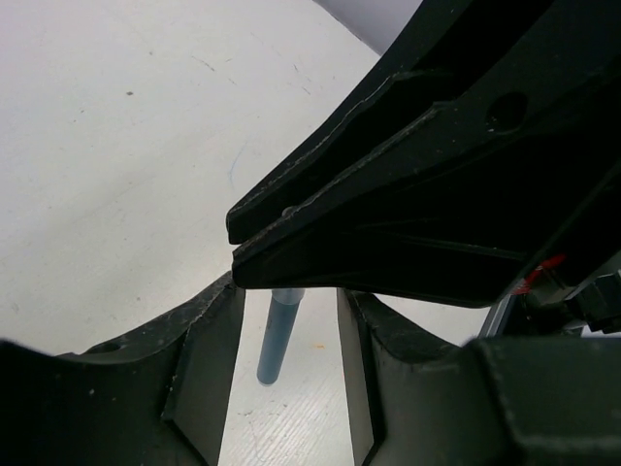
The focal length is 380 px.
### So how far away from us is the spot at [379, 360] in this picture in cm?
7.1 cm

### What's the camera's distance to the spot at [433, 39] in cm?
9.0 cm

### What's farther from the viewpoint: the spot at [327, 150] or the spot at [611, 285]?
the spot at [611, 285]

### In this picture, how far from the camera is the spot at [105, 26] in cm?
45.3 cm

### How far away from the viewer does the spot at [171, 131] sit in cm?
41.9 cm

